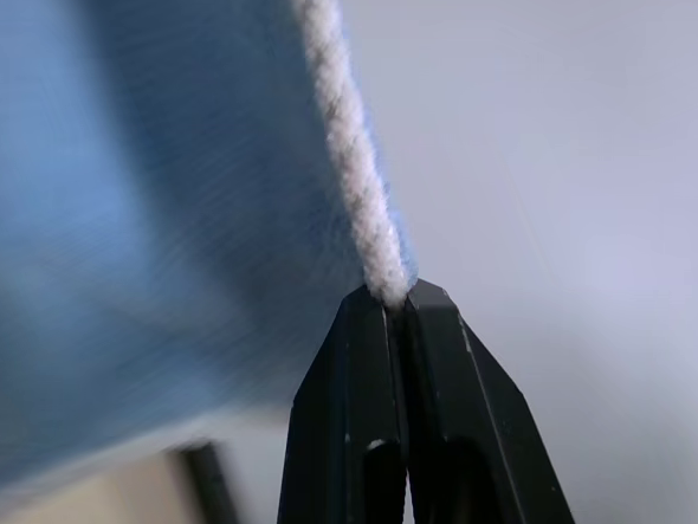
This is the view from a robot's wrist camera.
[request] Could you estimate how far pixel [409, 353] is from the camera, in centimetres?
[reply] 7.5 cm
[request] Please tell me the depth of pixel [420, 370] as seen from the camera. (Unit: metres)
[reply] 0.071 m
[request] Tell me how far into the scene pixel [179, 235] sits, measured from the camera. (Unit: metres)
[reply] 0.116 m
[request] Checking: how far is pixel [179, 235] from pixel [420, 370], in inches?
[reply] 2.9 in
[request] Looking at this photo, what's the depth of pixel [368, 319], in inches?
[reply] 2.9 in
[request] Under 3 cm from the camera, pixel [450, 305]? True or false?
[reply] False
